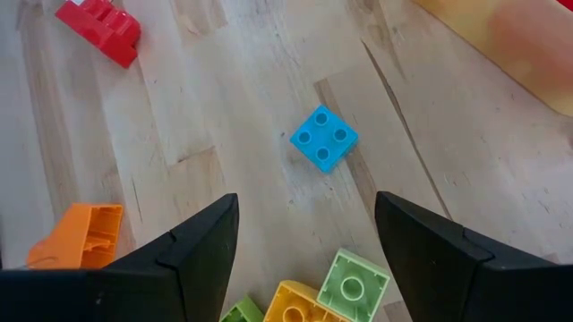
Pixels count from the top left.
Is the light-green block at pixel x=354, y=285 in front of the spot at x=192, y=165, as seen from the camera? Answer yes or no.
yes
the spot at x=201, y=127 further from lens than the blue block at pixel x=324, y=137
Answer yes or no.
yes
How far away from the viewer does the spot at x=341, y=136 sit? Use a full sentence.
The camera's distance to the spot at x=341, y=136 comes out to 18.5 cm.
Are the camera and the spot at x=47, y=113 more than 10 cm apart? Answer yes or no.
yes
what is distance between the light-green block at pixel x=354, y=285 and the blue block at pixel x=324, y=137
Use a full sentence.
The direct distance between the light-green block at pixel x=354, y=285 and the blue block at pixel x=324, y=137 works out to 9.0 cm.
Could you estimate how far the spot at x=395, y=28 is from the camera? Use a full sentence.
From the viewpoint of this photo, the spot at x=395, y=28 is 20.4 cm away.
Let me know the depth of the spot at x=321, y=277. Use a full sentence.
The camera is separated from the spot at x=321, y=277 by 19.3 cm.
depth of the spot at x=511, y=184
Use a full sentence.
From the viewpoint of this photo, the spot at x=511, y=184 is 17.3 cm away.
